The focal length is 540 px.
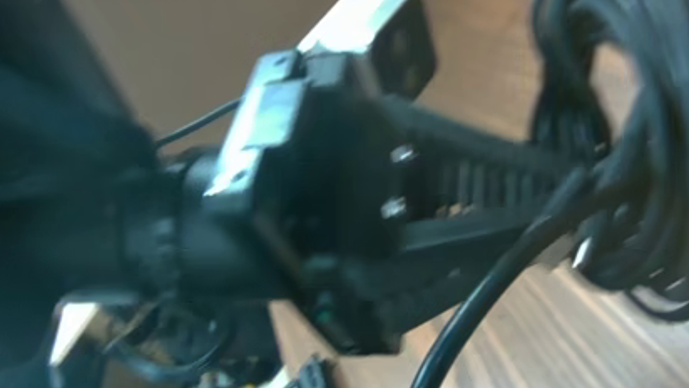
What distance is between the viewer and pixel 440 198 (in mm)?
168

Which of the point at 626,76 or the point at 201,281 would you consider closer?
the point at 201,281

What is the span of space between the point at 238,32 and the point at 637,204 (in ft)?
2.369

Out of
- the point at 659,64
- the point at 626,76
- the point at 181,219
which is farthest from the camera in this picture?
the point at 626,76

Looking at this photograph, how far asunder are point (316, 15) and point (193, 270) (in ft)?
2.170

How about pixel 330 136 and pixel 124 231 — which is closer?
pixel 330 136

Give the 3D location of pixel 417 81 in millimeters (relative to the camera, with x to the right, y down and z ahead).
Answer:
(31, -47, 227)

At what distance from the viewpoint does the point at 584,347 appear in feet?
1.024

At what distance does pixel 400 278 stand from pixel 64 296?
125 mm

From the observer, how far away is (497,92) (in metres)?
0.522

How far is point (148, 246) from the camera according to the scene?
18.3 centimetres

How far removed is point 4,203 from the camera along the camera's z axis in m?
0.184

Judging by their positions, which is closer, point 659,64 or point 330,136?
point 659,64

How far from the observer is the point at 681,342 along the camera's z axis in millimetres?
268

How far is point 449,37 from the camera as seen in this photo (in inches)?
26.08

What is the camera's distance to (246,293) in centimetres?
18.0

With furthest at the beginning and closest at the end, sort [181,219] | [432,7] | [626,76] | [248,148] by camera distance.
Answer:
[432,7] → [626,76] → [181,219] → [248,148]

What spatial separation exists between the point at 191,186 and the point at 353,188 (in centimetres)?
5.5

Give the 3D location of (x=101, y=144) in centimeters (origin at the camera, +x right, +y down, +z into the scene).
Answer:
(-7.6, -1.5, 18.2)

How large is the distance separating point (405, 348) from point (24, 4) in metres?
0.357

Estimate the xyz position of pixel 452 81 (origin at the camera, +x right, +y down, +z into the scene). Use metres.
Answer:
(0.121, -0.125, 0.600)

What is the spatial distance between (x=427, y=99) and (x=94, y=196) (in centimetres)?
48.7

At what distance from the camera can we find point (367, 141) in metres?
0.168
